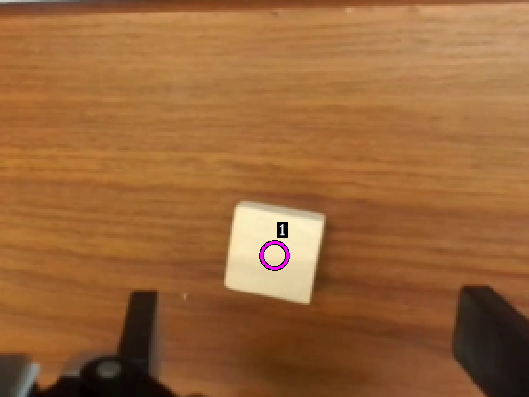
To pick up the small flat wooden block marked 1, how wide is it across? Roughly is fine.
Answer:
around 33 mm
